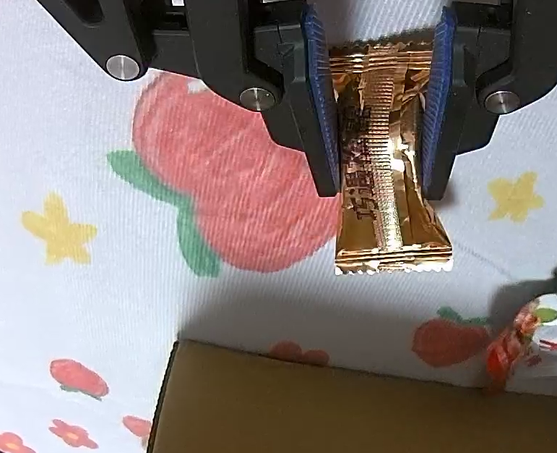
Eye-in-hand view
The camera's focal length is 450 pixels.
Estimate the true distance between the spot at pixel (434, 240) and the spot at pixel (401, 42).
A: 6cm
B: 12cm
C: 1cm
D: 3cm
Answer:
A
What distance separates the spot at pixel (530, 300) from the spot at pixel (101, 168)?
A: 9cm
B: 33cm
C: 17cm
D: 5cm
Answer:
C
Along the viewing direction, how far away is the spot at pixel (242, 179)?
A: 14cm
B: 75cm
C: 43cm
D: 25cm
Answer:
A
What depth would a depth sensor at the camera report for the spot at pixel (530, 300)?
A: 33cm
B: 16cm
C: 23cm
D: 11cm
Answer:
B
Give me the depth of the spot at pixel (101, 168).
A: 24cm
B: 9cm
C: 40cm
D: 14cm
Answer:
D
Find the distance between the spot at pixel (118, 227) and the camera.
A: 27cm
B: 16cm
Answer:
B
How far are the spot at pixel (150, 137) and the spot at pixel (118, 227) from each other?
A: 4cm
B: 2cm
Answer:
A
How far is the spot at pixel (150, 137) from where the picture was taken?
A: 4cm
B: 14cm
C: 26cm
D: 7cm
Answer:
B
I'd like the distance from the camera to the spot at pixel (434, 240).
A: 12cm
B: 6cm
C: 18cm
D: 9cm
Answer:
A
